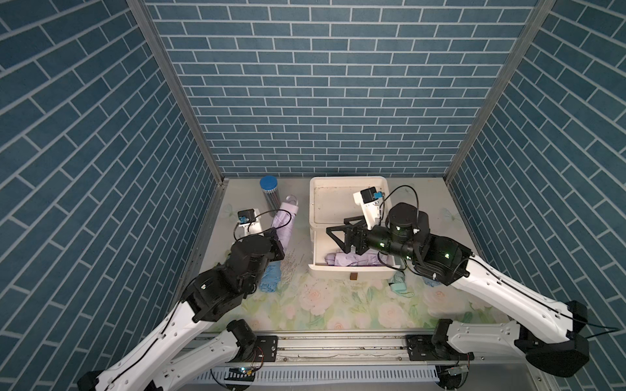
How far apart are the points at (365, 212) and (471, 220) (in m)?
0.803
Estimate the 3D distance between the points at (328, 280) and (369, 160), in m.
0.611
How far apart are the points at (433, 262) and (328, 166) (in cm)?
85.0
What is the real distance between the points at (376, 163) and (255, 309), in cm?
84.0
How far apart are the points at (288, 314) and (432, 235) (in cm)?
57.4
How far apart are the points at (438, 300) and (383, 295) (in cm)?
19.2
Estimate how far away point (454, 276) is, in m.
0.439
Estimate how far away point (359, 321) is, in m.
0.813
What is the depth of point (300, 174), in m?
1.265
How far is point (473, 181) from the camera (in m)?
1.074
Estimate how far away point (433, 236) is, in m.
0.505
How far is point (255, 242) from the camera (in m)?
0.475
